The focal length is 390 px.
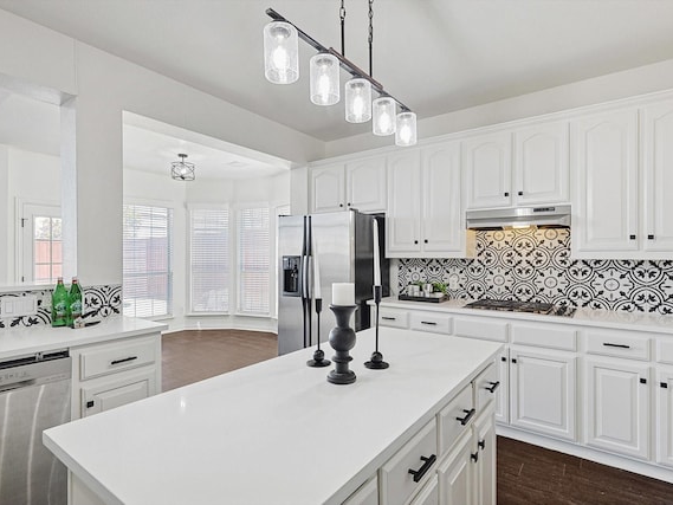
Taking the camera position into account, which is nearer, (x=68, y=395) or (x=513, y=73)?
(x=68, y=395)

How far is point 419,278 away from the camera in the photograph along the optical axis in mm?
3832

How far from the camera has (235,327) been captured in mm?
6749

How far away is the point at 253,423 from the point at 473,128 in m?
3.22

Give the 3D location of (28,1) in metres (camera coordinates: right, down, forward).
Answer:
(-1.64, -1.34, 2.04)

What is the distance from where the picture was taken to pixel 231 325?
677 centimetres

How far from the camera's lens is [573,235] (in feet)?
9.09

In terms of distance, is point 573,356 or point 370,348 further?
point 573,356

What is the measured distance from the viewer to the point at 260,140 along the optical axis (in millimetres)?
3723

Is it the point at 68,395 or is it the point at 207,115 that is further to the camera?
the point at 207,115

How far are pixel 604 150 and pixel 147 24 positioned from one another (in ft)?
9.98

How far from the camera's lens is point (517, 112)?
3.27m

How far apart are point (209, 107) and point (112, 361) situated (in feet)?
7.10

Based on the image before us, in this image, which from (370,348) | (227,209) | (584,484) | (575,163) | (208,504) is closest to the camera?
(208,504)

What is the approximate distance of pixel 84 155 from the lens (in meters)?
2.44

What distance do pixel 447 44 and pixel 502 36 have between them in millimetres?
319

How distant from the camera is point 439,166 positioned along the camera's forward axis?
337cm

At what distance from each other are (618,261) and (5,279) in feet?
20.7

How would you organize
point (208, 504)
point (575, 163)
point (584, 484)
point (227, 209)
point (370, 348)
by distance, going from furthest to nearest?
point (227, 209)
point (575, 163)
point (584, 484)
point (370, 348)
point (208, 504)

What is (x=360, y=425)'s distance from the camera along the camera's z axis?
1.00 m

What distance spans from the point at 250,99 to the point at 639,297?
340 cm

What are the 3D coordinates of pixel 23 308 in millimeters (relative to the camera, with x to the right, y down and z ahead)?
(-1819, 323, 2225)

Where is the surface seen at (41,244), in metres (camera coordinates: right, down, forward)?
(-3.83, -0.11, 4.99)
